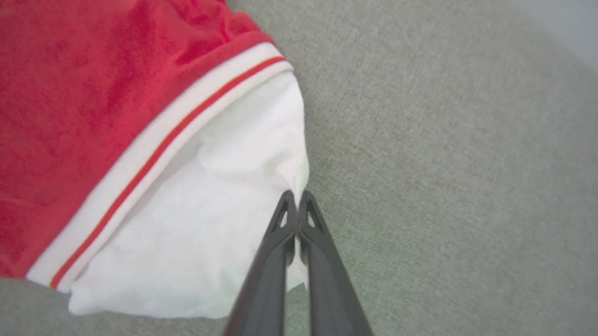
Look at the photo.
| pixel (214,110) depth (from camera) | 0.119 m |
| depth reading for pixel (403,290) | 0.144 m |
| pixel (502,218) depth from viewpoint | 0.159 m |
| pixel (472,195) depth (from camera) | 0.157 m |
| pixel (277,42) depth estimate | 0.146 m |
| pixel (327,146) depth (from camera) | 0.143 m |
